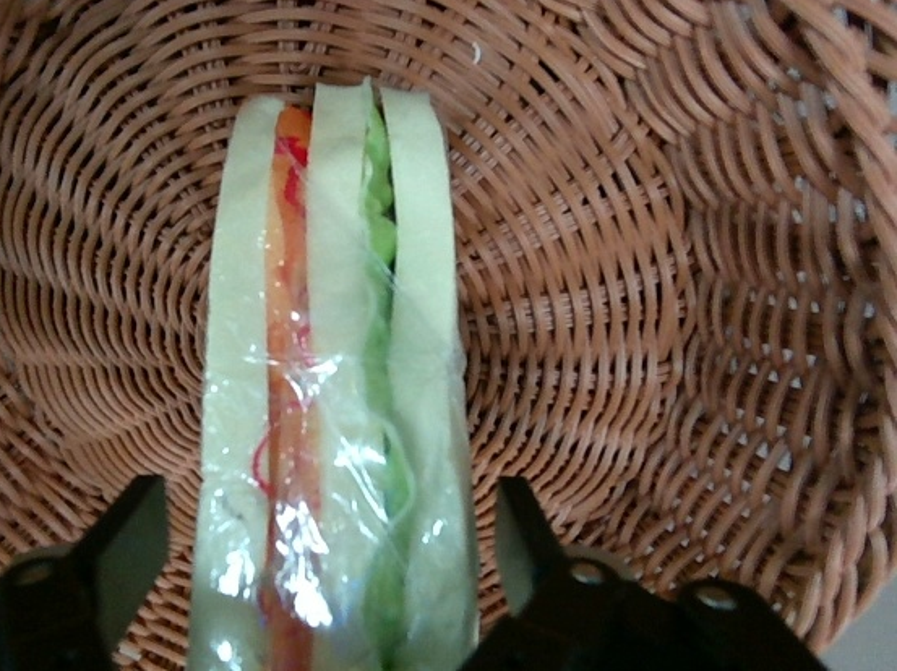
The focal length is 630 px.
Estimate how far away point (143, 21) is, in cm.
16.3
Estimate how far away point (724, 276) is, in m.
0.156
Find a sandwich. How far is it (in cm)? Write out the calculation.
Location: (330, 430)
Edge pixels: (205, 375), (461, 375)
Apparent size = 461 − 205 = 256 px
Physical size ≈ 4.9 cm
Depth = focal length × physical size ÷ apparent size = 630 × 4.9 ÷ 256 = 12.1 cm
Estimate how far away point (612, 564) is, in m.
0.114
